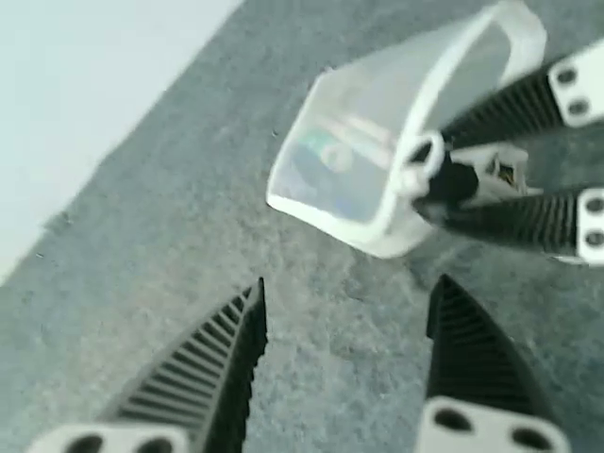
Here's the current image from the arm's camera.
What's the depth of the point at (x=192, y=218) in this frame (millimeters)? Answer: Its depth is about 416 millimeters.
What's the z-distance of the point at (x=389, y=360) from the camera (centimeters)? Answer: Roughly 28.6 centimeters.
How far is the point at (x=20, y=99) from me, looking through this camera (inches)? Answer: It's roughly 16.3 inches from the lens.
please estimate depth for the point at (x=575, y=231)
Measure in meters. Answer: Approximately 0.139 meters.
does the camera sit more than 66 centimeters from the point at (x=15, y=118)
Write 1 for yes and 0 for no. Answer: 0
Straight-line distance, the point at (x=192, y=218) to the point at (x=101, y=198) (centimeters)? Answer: My estimate is 14.8 centimeters.
